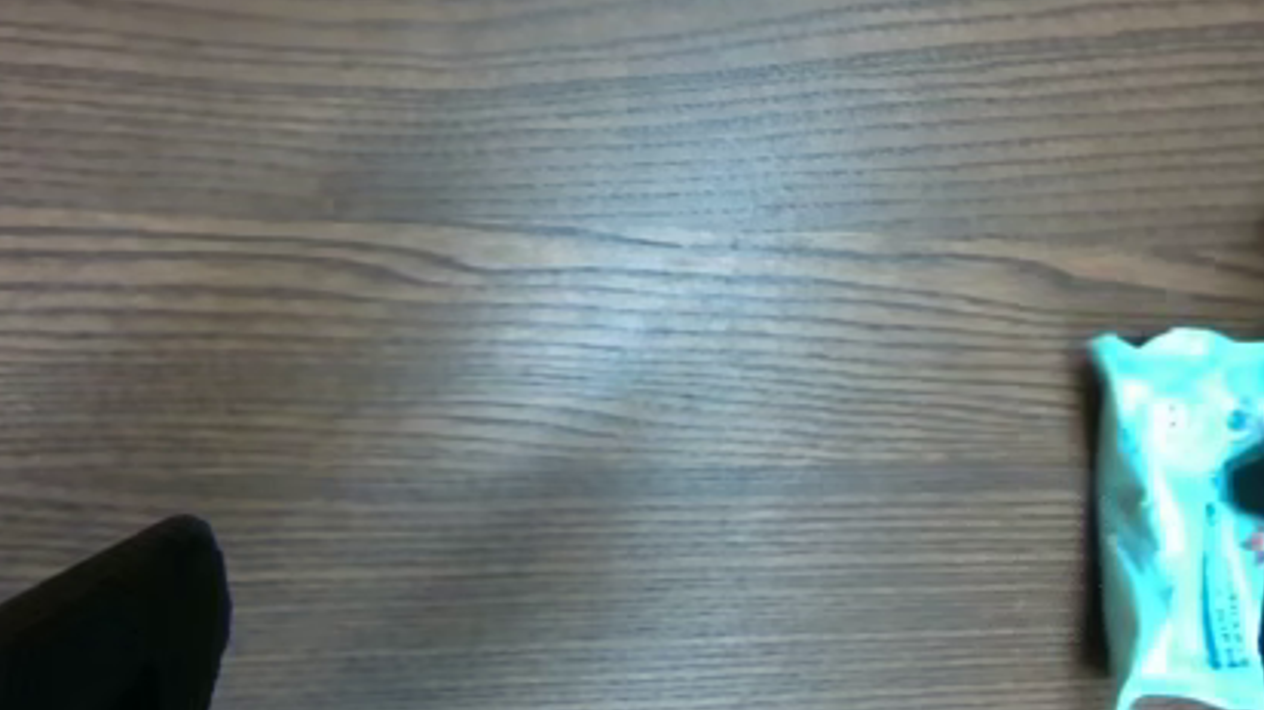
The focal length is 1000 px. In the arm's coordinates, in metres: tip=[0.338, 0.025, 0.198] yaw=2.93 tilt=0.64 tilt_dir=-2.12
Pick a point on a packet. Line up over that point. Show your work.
Packet: pixel (1204, 390)
Spot straight below the gripper: (559, 436)
Error right in the image ≈ 0.214 m
Error up in the image ≈ 0.014 m
Image right, in the arm's axes = (cos(yaw), sin(yaw)) = (cos(2.93), sin(2.93)) = (-0.978, 0.210)
Image up, in the arm's axes = (-sin(yaw), cos(yaw)) = (-0.210, -0.978)
Move = error right * image right + error up * image up = 0.214 * (-0.978, 0.210) + 0.014 * (-0.210, -0.978) = (-0.212, 0.031) m
Target = tip + move = (0.338, 0.025) + (-0.212, 0.031) = (0.126, 0.056) m
Distance to move = sqrt((-0.212)^2 + 0.031^2) = 0.214 m
Lined up already (within 0.02 m)? 0.214 >= 0.02, so no
